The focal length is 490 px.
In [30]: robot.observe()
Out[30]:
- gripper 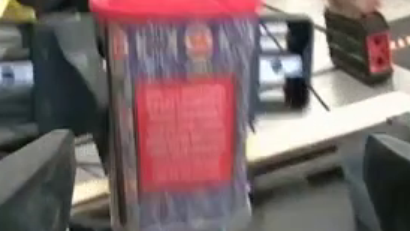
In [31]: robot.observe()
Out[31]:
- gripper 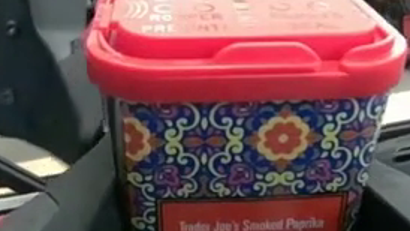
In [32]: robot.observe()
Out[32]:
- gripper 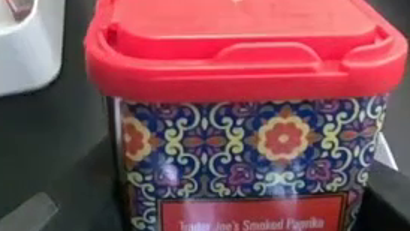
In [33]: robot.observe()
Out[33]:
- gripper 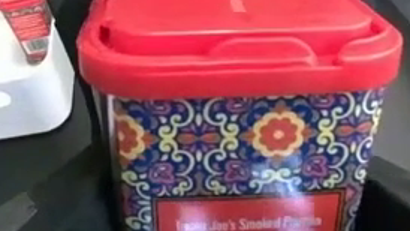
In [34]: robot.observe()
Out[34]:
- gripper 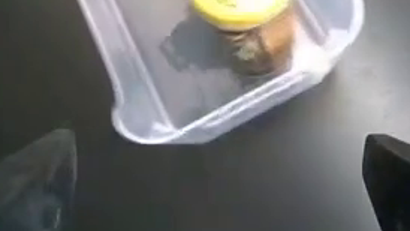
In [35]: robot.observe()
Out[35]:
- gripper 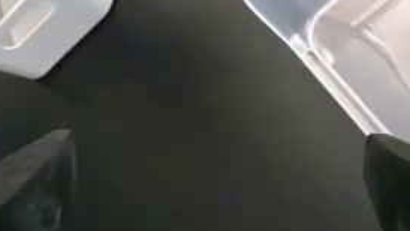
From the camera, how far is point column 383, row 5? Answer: 31.0 centimeters.
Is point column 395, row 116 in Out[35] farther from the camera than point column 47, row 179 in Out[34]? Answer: Yep.
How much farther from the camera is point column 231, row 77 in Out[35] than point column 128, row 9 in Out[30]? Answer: 22.7 centimeters.
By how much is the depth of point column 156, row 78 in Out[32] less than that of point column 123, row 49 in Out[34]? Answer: 27.0 centimeters.
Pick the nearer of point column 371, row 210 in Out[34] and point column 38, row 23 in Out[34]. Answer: Point column 371, row 210 in Out[34].
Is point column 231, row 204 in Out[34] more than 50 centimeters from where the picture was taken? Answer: Nope.
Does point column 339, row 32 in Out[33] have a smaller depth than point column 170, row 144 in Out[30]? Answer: Yep.
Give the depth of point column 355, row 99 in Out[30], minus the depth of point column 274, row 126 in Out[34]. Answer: 229.1 centimeters.
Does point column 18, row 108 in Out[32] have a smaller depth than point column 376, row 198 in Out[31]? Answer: Nope.
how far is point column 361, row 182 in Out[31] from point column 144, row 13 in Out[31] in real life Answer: 4.2 centimeters.
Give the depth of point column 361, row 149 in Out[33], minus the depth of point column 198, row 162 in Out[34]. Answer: -24.8 centimeters.
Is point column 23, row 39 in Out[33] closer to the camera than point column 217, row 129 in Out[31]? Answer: Nope.
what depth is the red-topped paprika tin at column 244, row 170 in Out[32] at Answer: 7.5 centimeters.
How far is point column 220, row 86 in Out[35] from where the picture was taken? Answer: 35.5 centimeters.
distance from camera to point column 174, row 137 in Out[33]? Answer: 7.2 centimeters.
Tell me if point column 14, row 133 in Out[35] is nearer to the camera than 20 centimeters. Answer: Nope.
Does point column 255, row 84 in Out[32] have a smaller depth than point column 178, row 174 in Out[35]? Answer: Yep.
